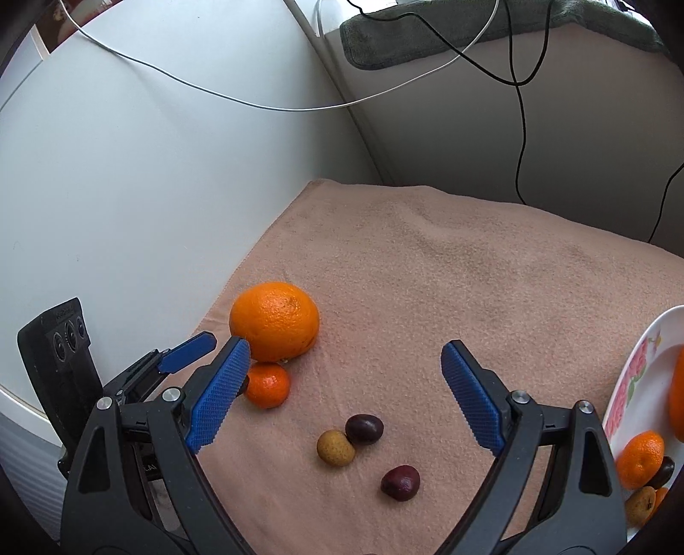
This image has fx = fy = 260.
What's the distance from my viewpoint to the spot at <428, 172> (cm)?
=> 39.8 cm
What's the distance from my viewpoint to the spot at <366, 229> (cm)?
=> 26.6 cm
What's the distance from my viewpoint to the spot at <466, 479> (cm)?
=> 10.9 cm
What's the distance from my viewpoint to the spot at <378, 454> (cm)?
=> 14.4 cm
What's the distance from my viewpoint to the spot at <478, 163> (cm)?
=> 31.9 cm
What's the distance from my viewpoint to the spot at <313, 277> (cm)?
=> 26.2 cm
